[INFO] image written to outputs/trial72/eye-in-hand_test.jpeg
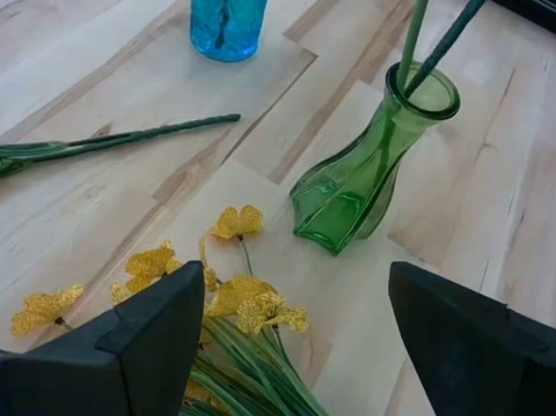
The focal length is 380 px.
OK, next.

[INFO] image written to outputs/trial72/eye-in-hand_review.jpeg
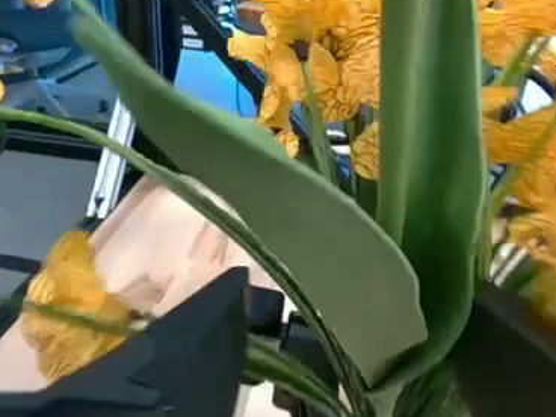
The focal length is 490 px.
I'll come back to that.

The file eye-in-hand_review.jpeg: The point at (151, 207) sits 53.8 cm from the camera.
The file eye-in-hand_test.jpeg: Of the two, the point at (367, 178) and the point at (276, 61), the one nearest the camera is the point at (367, 178).
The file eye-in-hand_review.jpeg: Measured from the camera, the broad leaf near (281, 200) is 6.1 cm away.
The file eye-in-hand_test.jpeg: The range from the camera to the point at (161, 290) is 8.2 cm.
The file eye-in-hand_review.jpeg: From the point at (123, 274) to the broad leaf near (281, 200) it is 41.1 cm.
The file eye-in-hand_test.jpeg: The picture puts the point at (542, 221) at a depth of 32.6 cm.
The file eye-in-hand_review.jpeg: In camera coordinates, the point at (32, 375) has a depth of 34.8 cm.
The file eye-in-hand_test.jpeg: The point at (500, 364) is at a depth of 6.4 cm.
